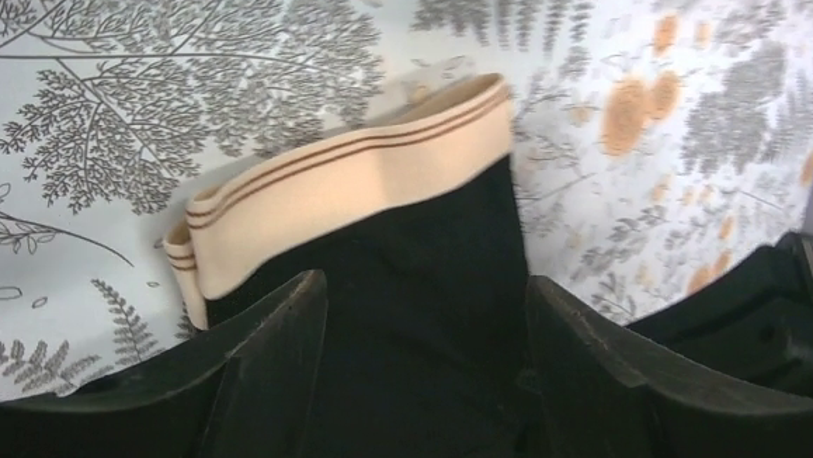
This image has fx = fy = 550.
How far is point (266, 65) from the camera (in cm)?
18.2
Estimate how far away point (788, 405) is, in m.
0.063
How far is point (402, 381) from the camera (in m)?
0.257
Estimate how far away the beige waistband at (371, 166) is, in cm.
20.1
